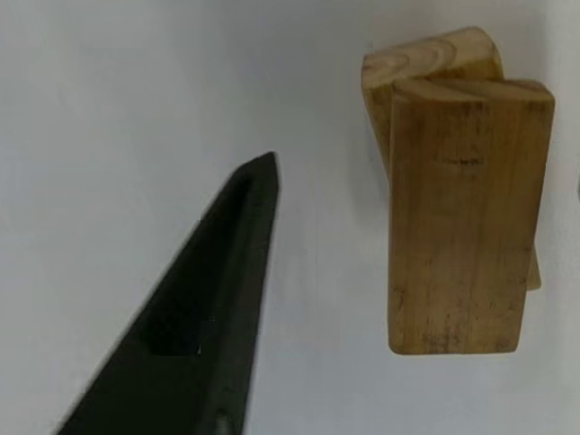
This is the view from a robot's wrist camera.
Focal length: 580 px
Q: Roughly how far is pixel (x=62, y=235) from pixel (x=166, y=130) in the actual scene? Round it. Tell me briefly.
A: Looks like 5 cm.
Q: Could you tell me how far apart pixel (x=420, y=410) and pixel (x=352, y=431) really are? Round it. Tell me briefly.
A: Looks like 3 cm.
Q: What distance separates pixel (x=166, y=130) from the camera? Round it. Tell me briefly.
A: Roughly 19 cm.
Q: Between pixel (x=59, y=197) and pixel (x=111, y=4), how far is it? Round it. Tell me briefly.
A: Best guess: 7 cm.
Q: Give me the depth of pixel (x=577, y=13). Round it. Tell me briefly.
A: Pixel (x=577, y=13) sits about 16 cm away.
